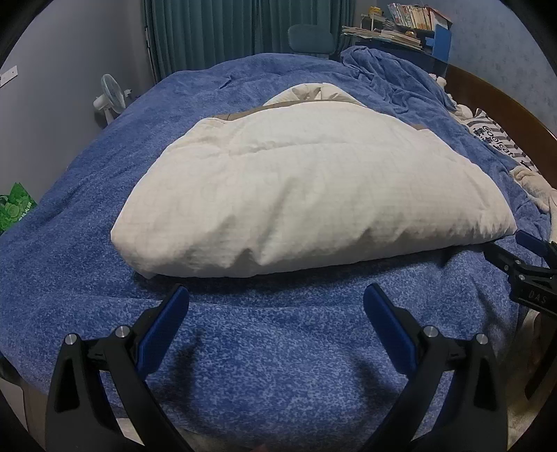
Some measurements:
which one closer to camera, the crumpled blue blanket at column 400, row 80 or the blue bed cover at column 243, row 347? the blue bed cover
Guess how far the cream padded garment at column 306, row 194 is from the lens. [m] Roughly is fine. 0.16 metres
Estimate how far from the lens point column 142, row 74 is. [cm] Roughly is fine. 175 centimetres
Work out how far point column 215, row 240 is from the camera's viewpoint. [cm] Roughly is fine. 15 centimetres
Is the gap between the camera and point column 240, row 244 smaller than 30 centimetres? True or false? true
